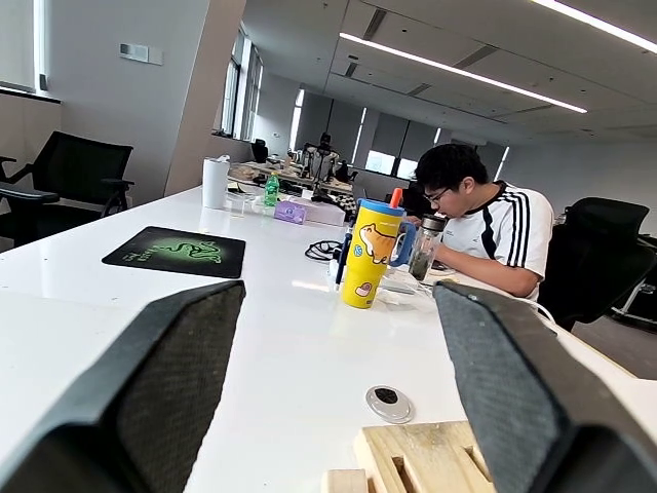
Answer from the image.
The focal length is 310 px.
The surface at [484, 222] and the surface at [36, 414] are 46 inches apart.
Along the camera's viewing axis, the surface at [484, 222] is 43 inches out.
The real-world distance between the surface at [250, 221] and the surface at [291, 286] is approximately 20 inches.
The camera depth at the surface at [498, 206] is 42 inches.
When the surface at [36, 414] and the surface at [291, 286] are compared by distance to the camera, the closer is the surface at [36, 414].
distance from the surface at [486, 459] to the surface at [298, 281] is roughly 24 inches
